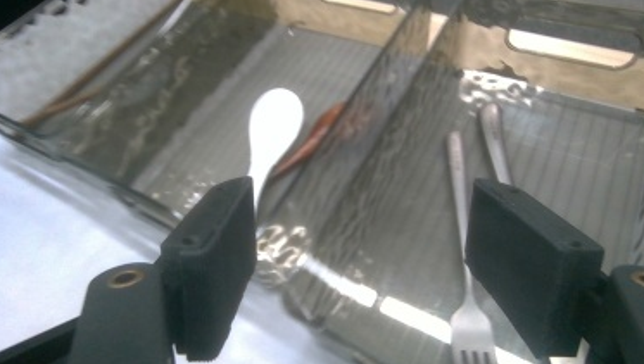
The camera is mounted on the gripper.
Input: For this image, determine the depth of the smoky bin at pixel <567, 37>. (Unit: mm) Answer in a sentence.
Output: Measured from the camera, the smoky bin at pixel <567, 37> is 267 millimeters away.
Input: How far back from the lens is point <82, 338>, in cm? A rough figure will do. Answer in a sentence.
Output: Point <82, 338> is at a depth of 5 centimeters.
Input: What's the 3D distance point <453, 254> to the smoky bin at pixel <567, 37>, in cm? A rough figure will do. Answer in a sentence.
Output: A straight line from point <453, 254> to the smoky bin at pixel <567, 37> would be 18 centimeters long.
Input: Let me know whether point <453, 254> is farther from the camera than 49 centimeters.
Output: no
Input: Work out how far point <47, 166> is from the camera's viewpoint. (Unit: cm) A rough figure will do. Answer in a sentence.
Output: The distance between the lens and point <47, 166> is 34 centimeters.
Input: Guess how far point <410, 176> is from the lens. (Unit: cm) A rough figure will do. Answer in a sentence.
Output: The estimated depth of point <410, 176> from the camera is 28 centimeters.
